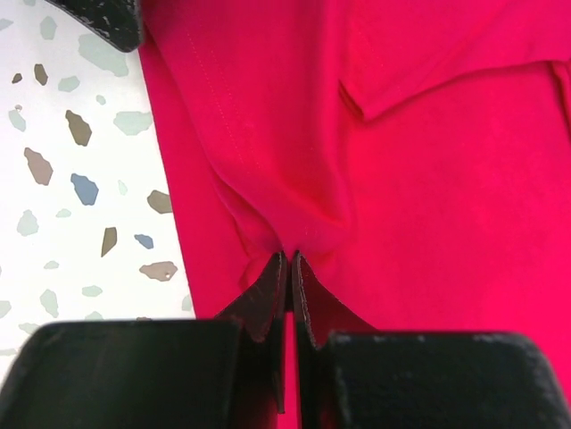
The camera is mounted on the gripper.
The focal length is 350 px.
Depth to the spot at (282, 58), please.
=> Approximately 17.1 cm.
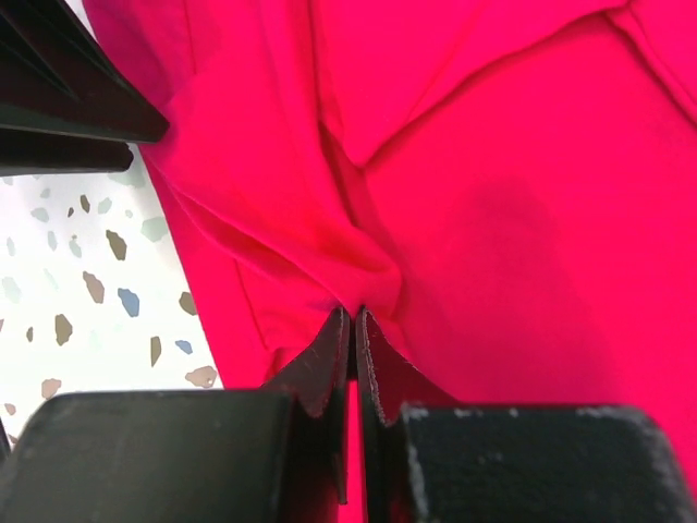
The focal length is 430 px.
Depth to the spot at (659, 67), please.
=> Approximately 14.3 cm.
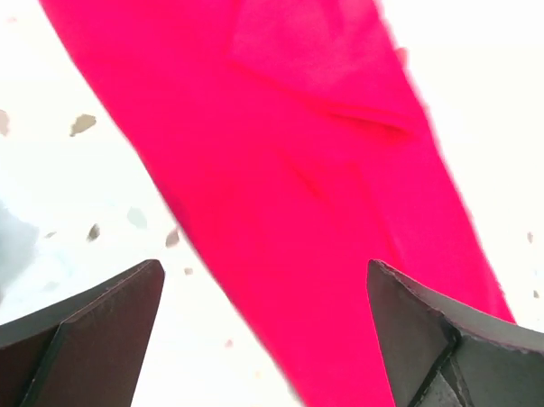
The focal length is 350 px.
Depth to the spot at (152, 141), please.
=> Approximately 23.0 cm.
